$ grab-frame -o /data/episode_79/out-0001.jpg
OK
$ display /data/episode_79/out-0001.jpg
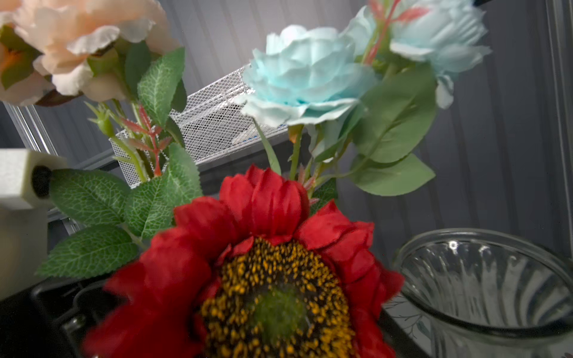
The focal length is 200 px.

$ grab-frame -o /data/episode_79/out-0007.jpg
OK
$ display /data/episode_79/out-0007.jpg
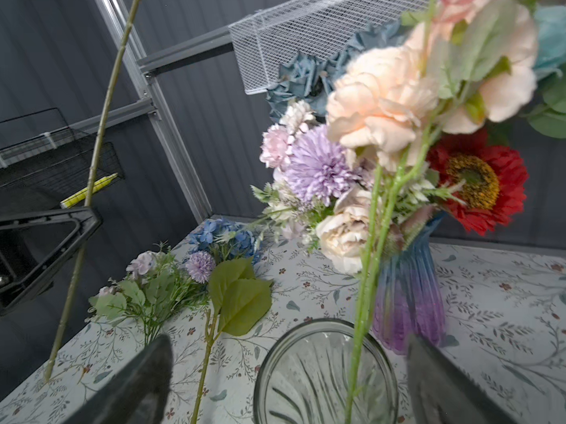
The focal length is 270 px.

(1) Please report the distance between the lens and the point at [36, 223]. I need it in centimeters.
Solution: It's 20.7 centimetres away.
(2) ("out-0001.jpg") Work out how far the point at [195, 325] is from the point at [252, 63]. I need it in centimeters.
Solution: About 10.2 centimetres.
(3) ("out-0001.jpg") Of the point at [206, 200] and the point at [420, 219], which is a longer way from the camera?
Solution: That would be the point at [420, 219].
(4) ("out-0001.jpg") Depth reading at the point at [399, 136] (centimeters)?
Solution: 10.7 centimetres.
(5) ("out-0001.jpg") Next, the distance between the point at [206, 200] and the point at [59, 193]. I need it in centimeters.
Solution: Approximately 11.7 centimetres.
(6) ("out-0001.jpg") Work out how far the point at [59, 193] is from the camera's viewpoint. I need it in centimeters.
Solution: Around 12.3 centimetres.
